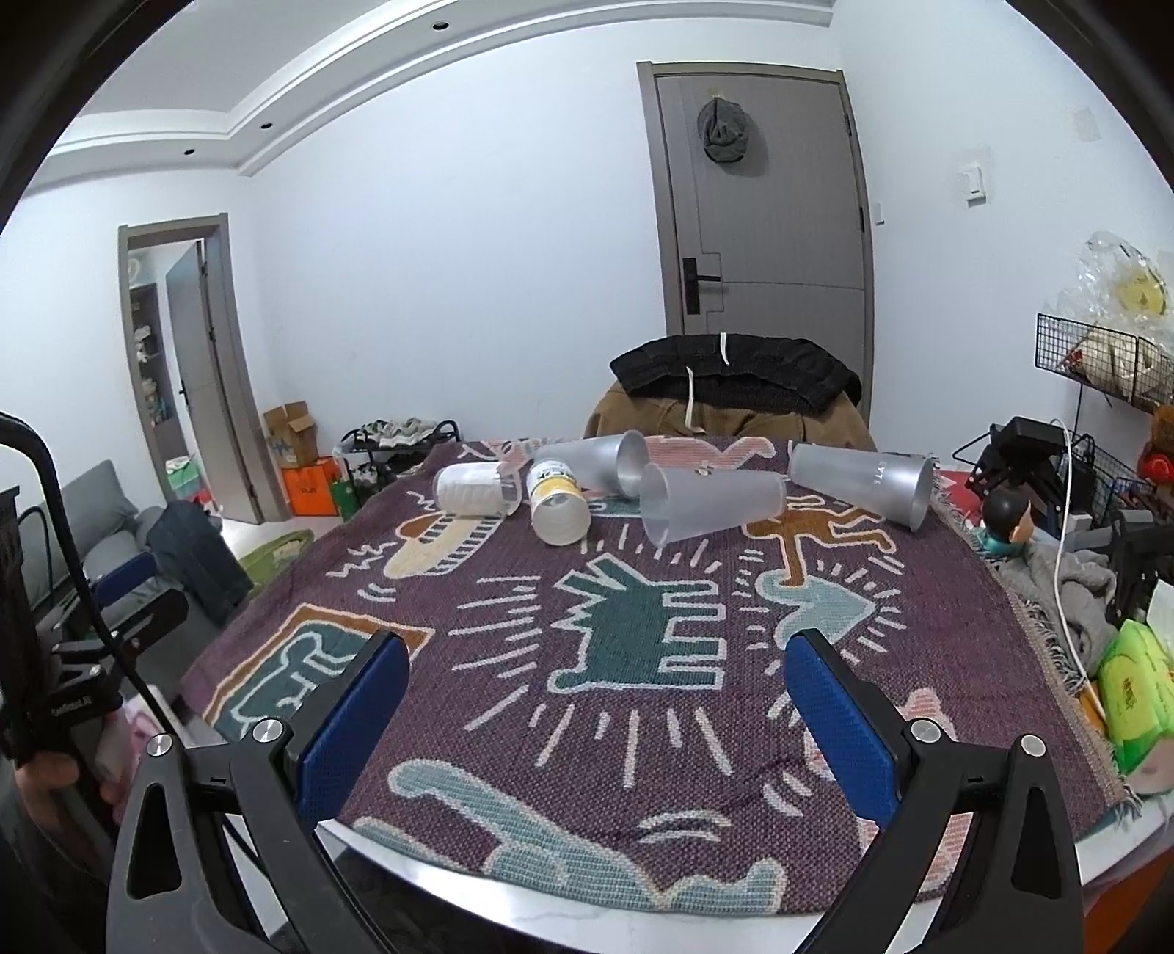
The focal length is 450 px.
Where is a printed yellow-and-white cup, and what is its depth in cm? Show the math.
Location: (557, 503)
Endpoints: (530, 507), (586, 499)
Span in pixels = √((586 - 530)² + (507 - 499)²) = 57 px
Physical span ≈ 5.9 cm
Distance from the camera = focal length · physical span / span in pixels = 450 · 5.9 / 57 = 46.6 cm
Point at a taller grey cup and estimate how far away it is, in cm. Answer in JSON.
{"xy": [866, 481], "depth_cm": 45.9}
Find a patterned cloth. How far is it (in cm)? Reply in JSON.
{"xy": [638, 638], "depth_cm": 35.0}
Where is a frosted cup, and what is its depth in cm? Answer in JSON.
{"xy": [708, 503], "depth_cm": 44.0}
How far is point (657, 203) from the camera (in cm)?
150.7
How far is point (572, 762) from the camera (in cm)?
25.1
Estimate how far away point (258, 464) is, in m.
2.312
